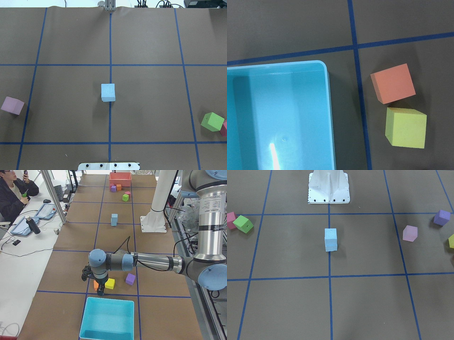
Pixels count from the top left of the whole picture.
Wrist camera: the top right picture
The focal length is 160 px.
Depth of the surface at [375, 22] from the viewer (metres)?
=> Roughly 0.361 metres.
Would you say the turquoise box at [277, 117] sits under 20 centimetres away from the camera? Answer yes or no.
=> No.
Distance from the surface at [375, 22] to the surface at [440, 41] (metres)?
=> Roughly 0.146 metres.
